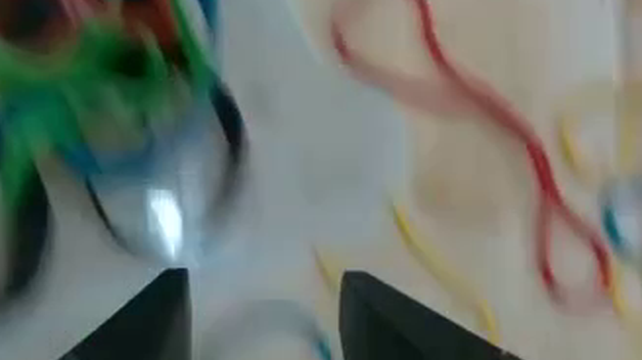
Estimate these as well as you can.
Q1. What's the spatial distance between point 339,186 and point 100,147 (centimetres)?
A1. Close to 8.8 cm.

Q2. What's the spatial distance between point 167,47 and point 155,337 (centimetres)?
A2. Close to 10.3 cm.

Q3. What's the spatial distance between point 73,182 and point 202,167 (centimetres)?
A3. Close to 4.0 cm.

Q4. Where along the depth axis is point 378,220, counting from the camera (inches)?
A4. Maybe 8.7 in.

